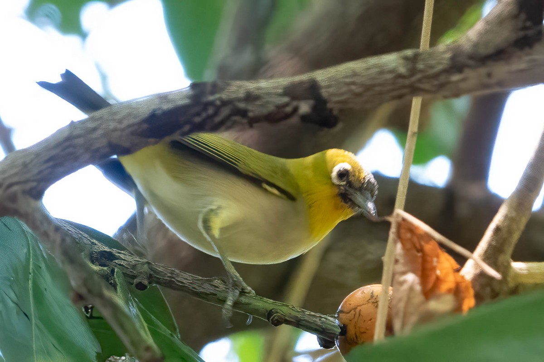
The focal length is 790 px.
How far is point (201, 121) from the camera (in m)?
0.18
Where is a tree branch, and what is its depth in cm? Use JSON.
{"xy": [203, 288], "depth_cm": 22.7}
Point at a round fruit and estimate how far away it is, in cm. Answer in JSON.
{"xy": [361, 317], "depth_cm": 21.5}
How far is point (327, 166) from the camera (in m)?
0.32
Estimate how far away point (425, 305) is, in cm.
17.5
